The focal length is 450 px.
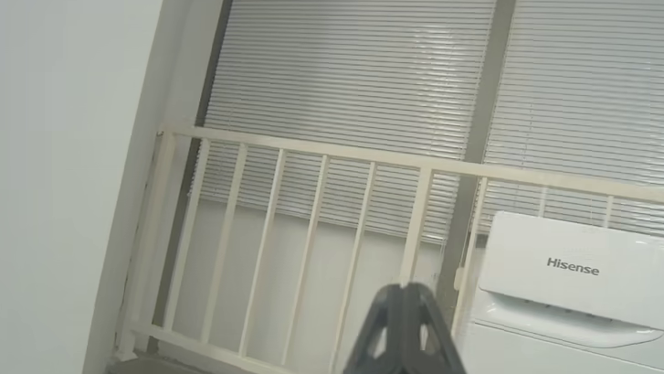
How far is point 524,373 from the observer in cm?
39.5

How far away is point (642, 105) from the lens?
100.9 centimetres

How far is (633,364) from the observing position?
360 millimetres

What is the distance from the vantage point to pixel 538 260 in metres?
0.42

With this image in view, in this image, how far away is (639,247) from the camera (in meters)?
0.39

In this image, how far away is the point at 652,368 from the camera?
352mm

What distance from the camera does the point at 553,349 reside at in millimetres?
392
